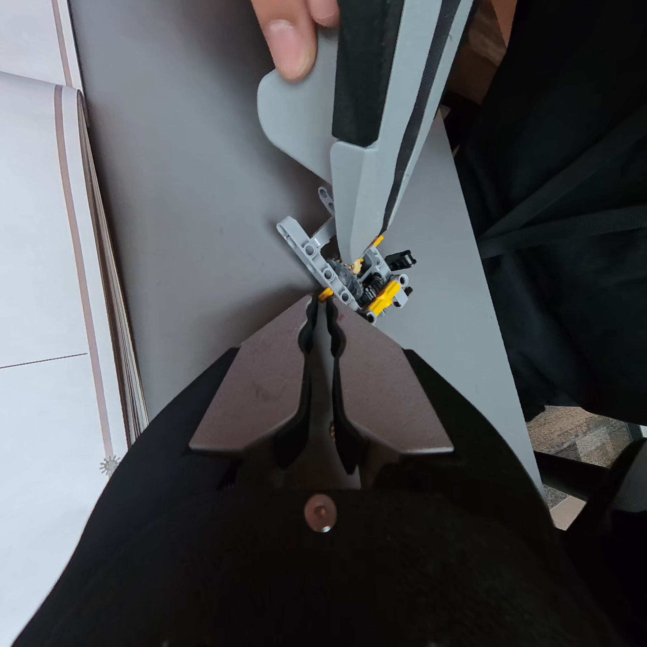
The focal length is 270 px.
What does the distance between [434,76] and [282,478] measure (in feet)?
0.55

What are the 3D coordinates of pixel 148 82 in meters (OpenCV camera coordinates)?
(-0.093, -0.128, 0.144)

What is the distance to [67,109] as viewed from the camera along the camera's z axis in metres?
0.11

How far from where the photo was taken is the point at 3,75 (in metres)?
0.10

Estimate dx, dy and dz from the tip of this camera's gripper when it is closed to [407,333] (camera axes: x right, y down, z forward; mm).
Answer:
(57, 22, 32)

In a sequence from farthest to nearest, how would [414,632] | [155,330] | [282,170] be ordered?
[282,170], [155,330], [414,632]

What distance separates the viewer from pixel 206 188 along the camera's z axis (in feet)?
0.48

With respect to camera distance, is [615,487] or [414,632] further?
[615,487]

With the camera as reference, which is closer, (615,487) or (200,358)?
(200,358)

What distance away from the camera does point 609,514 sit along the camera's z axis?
24.6 centimetres

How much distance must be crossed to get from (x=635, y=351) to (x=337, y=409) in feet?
0.85

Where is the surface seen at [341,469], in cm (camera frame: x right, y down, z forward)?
(0.9, 7.6, 14.2)

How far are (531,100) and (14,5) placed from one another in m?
0.31

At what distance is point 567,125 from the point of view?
0.20 metres

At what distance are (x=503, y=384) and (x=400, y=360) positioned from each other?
0.576ft

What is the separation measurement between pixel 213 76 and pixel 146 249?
0.12 meters

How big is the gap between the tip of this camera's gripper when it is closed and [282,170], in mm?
87

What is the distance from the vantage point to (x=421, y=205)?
22.3 centimetres

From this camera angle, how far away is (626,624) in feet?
0.60

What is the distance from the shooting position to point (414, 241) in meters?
0.21

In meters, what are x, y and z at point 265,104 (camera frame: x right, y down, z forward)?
(-0.022, -0.084, 0.104)

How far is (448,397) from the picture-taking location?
0.08m

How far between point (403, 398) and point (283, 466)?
38 mm

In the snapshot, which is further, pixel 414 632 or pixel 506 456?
pixel 506 456

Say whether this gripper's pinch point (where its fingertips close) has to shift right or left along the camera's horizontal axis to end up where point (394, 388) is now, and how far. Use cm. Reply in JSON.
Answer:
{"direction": "right", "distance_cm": 2.1}

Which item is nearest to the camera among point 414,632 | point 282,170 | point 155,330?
point 414,632

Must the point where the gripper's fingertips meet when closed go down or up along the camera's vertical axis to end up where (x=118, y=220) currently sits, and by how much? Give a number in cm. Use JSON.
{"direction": "up", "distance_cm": 3.2}
